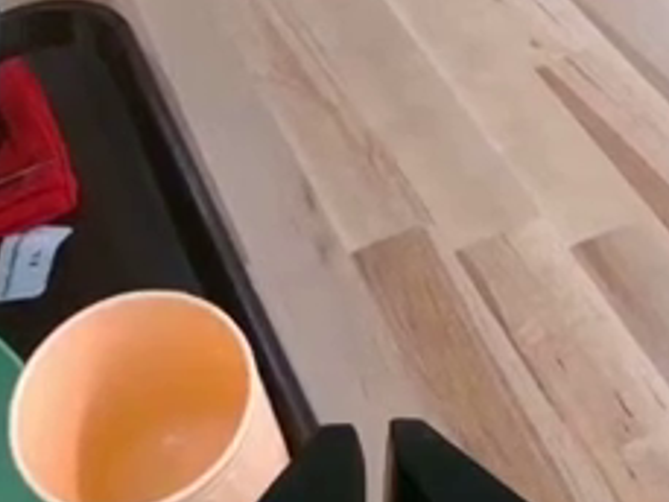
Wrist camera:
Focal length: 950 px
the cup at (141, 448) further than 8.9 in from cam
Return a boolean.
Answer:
true
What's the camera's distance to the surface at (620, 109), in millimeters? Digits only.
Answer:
490
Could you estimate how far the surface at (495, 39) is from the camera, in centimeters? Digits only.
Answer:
53.5
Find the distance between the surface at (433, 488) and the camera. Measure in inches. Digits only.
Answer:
3.3
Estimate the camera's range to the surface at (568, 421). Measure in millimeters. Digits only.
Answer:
388
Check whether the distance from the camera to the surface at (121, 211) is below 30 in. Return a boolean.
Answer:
true
